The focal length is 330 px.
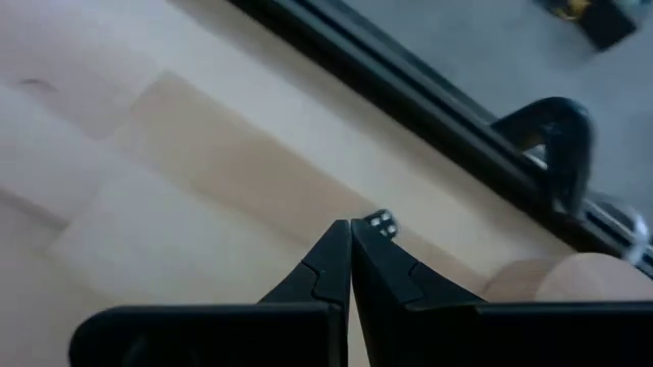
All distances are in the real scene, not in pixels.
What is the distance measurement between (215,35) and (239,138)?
56mm

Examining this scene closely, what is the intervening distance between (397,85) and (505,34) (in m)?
1.93

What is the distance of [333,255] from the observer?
0.258 feet

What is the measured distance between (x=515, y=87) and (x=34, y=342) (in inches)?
74.81

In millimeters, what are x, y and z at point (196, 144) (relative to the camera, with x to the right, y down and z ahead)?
(-55, -16, 142)

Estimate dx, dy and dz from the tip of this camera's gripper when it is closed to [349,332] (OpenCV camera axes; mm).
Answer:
(0, 45, 32)

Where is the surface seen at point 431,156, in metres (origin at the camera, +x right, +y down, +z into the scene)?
(0.061, -0.015, 0.189)

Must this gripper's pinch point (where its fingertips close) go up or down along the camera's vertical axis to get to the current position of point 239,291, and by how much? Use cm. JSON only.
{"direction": "down", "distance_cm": 2.4}

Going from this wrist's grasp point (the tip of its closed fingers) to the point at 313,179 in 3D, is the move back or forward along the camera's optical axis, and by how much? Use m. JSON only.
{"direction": "forward", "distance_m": 0.048}

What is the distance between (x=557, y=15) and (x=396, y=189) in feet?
8.40

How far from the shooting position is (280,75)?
169mm

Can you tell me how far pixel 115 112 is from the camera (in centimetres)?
13.4

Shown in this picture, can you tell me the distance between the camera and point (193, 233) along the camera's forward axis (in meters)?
0.13

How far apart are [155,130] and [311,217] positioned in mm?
75

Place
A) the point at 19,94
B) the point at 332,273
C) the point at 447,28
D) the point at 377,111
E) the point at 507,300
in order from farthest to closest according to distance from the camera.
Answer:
the point at 447,28
the point at 377,111
the point at 507,300
the point at 19,94
the point at 332,273

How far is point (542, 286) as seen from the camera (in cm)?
15.1

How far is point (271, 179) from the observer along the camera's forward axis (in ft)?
0.49

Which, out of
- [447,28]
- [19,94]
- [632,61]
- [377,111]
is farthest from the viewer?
[632,61]

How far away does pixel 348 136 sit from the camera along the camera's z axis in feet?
0.57

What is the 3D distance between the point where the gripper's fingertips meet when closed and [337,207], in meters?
0.05

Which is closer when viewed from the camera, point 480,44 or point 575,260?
point 575,260

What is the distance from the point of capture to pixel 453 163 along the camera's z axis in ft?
0.64

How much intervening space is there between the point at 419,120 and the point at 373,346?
0.14 meters

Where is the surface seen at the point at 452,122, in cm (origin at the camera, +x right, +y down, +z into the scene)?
(7.1, -3.3, 18.3)

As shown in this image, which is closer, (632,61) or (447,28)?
(447,28)

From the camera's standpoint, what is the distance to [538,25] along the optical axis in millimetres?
1908

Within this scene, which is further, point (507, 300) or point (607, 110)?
point (607, 110)
